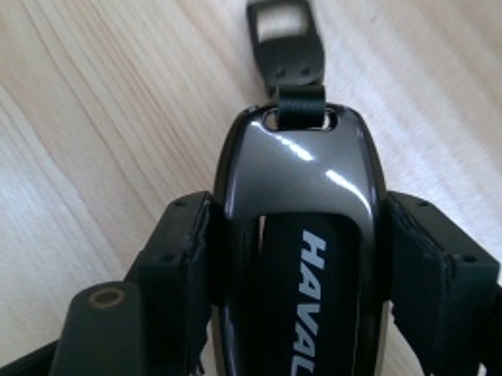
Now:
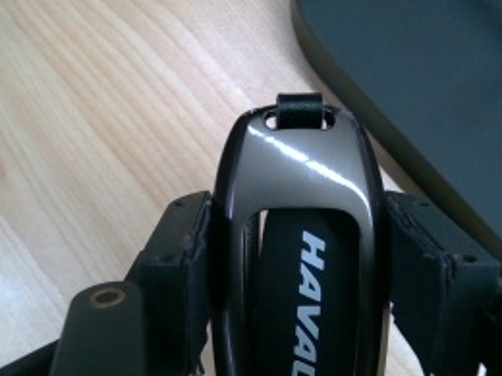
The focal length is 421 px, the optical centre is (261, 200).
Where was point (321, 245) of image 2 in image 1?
moved
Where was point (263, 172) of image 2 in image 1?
moved
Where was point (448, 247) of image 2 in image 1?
on the gripper
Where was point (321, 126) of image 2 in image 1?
on the gripper
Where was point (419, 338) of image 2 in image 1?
on the gripper
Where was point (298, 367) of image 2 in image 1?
moved
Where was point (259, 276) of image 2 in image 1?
moved
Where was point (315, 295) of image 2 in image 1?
moved
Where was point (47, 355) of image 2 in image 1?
on the gripper
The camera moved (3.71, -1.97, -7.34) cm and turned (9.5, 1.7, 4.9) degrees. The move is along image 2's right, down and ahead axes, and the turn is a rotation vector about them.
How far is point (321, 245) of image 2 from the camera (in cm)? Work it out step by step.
Same point in image 1: it moved, so can't triangulate
Depth ≈ 9.0 cm
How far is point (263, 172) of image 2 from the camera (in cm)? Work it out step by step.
Same point in image 1: it moved, so can't triangulate
Depth ≈ 9.2 cm
